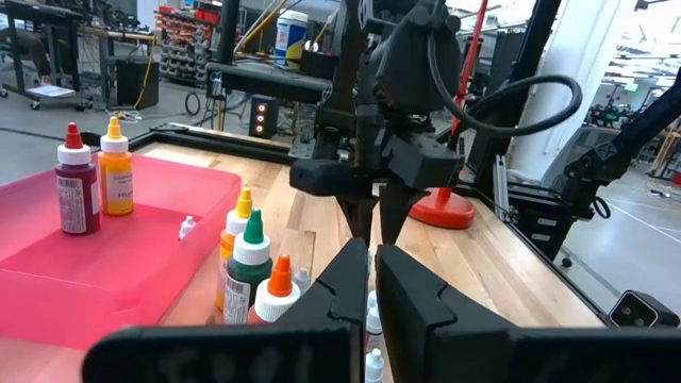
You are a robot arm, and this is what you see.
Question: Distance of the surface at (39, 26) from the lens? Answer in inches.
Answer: Approx. 131.4 inches

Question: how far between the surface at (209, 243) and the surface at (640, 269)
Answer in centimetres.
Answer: Approx. 299.5 centimetres

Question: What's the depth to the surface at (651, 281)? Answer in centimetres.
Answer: Approx. 224.4 centimetres

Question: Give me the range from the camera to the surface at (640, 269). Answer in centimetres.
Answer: Approx. 236.0 centimetres

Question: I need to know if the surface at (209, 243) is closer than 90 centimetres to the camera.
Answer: Yes

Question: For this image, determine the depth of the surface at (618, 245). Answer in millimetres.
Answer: Approx. 2648 millimetres

